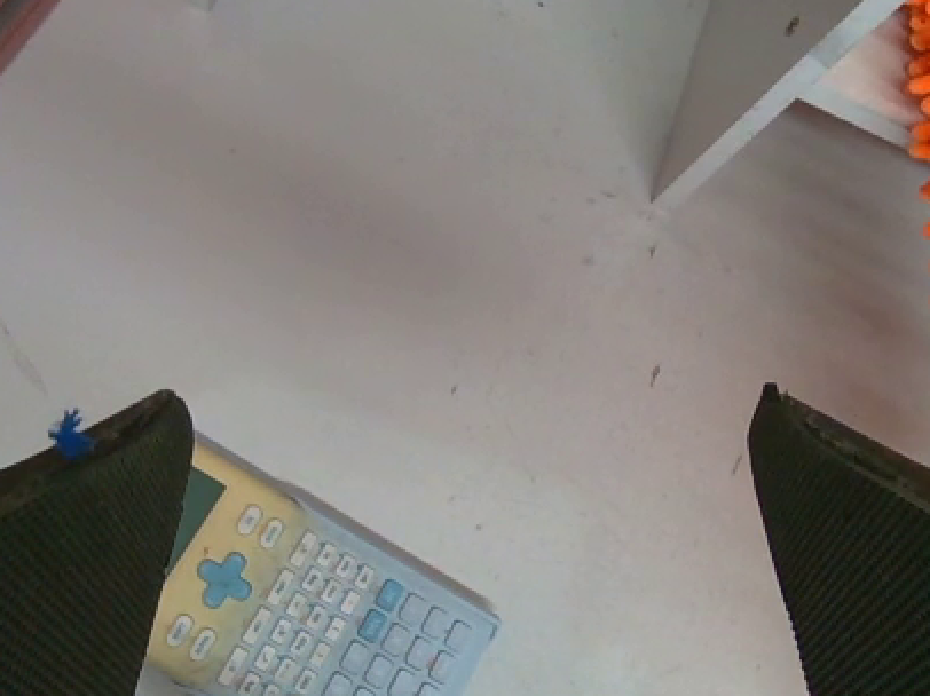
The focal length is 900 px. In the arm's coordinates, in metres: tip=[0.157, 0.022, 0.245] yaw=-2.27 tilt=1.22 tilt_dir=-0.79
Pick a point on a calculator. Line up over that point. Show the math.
Calculator: at (298, 623)
Spot straight below the gripper: (335, 527)
Offset right in the picture ≈ -0.013 m
Offset up in the picture ≈ -0.036 m
Picture right, in the arm's axes = (cos(yaw), sin(yaw)) = (cos(-2.27), sin(-2.27)) = (-0.644, -0.765)
Picture up, in the arm's axes = (-sin(yaw), cos(yaw)) = (0.765, -0.644)
Move = offset right × picture right + offset up × picture up = -0.013 × (-0.644, -0.765) + (-0.036) × (0.765, -0.644) = (-0.019, 0.033) m
Target = tip + move = (0.157, 0.022) + (-0.019, 0.033) = (0.138, 0.055) m
Length of the move = √((-0.019)² + 0.033²) = 0.038 m
Lined up before moving (within 0.02 m)? 0.038 ≥ 0.02, so no
